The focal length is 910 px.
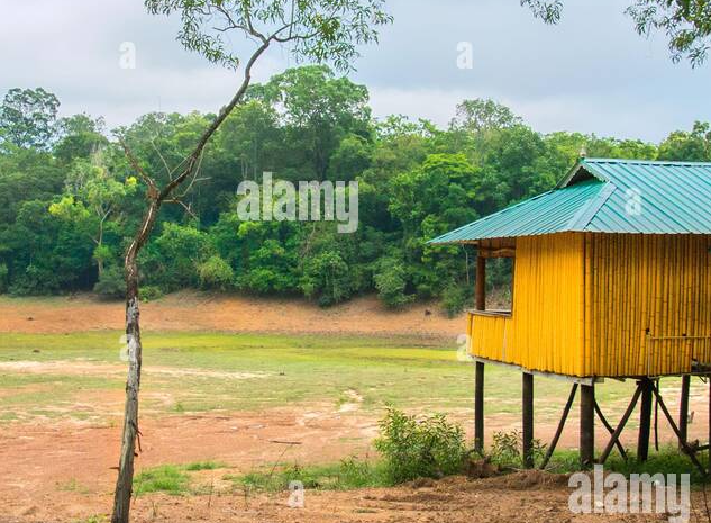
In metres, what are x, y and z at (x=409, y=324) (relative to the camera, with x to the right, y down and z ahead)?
(3.10, 3.67, 53.71)

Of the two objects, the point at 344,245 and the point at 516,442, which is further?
the point at 344,245

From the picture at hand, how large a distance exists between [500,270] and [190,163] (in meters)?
46.3

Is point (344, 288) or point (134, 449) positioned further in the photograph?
point (344, 288)

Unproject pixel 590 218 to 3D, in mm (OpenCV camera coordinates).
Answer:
(3876, -712, 15409)

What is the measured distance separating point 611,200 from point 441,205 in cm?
3919

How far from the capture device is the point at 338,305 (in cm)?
5666

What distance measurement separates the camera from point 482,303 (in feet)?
69.5

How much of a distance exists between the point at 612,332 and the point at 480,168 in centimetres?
4175

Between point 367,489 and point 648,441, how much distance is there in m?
7.05

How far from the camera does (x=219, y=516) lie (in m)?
12.7

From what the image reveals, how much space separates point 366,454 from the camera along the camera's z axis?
63.5 ft

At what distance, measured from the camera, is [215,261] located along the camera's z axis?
2278 inches

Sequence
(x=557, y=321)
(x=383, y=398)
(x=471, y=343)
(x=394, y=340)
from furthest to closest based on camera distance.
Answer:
(x=394, y=340)
(x=383, y=398)
(x=471, y=343)
(x=557, y=321)

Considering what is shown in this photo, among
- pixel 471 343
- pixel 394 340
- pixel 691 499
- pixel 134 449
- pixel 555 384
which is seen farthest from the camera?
pixel 394 340

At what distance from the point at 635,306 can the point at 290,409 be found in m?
12.5

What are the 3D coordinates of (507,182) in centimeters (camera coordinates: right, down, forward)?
(918, -481, 5627)

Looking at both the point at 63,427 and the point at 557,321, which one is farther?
the point at 63,427

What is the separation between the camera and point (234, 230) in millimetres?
60308

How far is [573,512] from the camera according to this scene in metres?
12.8

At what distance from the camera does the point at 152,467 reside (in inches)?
691

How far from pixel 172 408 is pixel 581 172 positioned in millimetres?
13581

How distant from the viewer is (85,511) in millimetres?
13520
